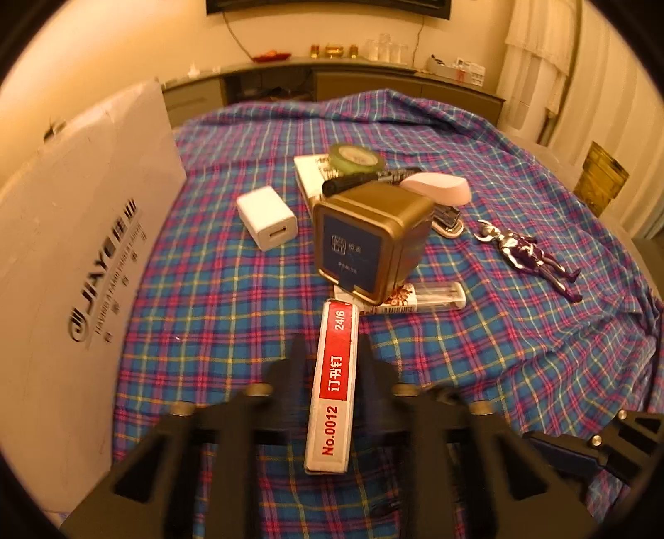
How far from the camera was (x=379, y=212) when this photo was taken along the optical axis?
11.3 cm

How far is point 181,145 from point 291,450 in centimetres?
38.6

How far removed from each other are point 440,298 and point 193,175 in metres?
0.27

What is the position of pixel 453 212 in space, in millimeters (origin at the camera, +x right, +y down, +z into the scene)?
(100, -50, 182)

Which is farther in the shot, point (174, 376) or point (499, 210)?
point (499, 210)

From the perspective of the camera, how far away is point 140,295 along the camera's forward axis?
0.15m

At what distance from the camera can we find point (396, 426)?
0.208 ft

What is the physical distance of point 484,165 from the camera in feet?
0.88

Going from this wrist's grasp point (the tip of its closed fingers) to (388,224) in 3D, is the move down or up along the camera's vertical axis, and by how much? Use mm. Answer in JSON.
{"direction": "up", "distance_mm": 57}

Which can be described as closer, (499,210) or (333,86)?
(499,210)

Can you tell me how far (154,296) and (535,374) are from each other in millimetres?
258

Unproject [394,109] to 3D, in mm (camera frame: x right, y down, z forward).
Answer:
(99, -249, 318)

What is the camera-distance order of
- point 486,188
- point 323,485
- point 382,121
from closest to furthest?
1. point 323,485
2. point 486,188
3. point 382,121

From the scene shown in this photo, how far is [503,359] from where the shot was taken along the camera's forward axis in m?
0.11

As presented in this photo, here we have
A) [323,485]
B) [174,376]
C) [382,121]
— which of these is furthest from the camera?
[382,121]

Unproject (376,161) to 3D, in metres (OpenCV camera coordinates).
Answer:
(0.040, -0.095, 0.196)

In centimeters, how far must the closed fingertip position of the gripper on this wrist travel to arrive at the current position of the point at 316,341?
0.8

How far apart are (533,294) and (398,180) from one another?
0.464ft

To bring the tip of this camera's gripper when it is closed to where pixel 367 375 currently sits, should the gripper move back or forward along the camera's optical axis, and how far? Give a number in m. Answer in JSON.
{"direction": "back", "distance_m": 0.041}

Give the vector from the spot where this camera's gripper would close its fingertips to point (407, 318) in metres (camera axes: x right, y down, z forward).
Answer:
(0.046, -0.010, 0.010)

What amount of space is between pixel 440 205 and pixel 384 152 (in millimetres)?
113

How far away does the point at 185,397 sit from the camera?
11.0 centimetres

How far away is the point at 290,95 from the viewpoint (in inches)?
46.39

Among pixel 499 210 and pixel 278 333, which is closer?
pixel 278 333

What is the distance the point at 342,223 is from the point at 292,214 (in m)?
0.06

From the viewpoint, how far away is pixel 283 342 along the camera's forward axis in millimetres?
133

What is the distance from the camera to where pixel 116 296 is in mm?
121
